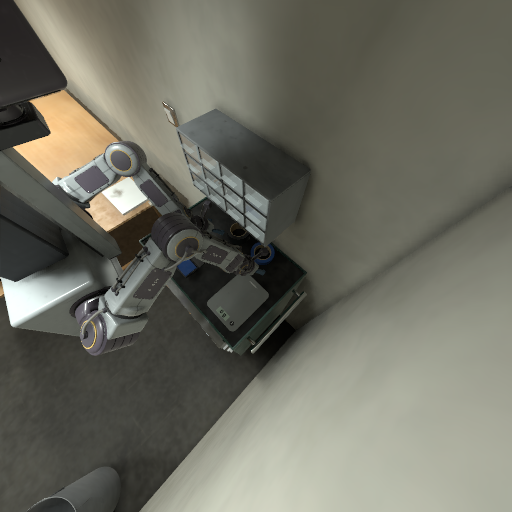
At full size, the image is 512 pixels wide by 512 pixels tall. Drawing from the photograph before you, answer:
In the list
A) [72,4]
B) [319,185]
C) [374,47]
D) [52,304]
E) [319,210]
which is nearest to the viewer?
[374,47]

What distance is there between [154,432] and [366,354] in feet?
5.835

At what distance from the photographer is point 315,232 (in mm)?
709

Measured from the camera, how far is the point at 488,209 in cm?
30.8

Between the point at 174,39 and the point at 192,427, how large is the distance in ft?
6.667

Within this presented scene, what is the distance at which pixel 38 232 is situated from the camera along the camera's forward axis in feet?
1.301

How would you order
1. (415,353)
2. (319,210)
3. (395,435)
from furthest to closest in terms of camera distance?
(319,210), (415,353), (395,435)

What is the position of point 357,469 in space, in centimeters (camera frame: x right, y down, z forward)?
(7.6, 16.0, 15.3)

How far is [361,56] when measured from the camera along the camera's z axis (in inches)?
13.13

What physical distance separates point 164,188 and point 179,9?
1.490 feet

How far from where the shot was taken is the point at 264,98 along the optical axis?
1.694 ft

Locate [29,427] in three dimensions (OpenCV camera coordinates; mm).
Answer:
(-1560, 1181, 1400)

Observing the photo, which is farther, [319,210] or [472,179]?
[319,210]

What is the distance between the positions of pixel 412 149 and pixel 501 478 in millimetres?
433

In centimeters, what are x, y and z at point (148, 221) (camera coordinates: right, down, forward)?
(-117.1, -37.6, 221.3)

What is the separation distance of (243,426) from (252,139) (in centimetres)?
84.2

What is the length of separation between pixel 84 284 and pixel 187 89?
72.3 centimetres

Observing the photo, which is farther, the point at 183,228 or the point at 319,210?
the point at 319,210

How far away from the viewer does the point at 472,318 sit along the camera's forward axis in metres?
0.170

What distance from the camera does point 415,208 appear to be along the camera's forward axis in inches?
16.61

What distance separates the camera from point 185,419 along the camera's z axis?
1442mm

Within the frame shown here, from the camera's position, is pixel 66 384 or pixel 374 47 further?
pixel 66 384

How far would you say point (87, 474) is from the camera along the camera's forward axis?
123.1 centimetres
